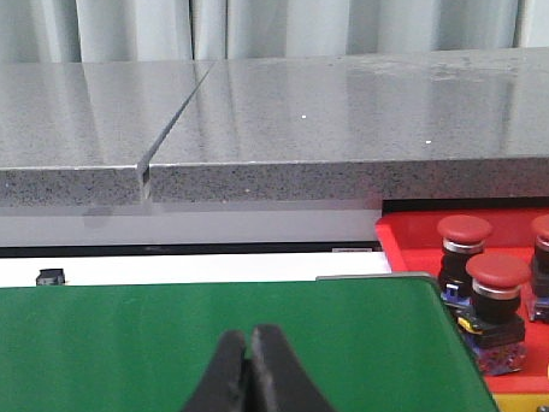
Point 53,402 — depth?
28.3cm
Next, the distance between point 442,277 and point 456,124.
22.8cm
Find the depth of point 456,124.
61.8cm
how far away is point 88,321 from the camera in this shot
34.7cm
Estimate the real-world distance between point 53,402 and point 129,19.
95.5cm
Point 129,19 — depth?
111.1cm
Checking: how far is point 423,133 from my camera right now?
59.5cm
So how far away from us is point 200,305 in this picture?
36.0cm
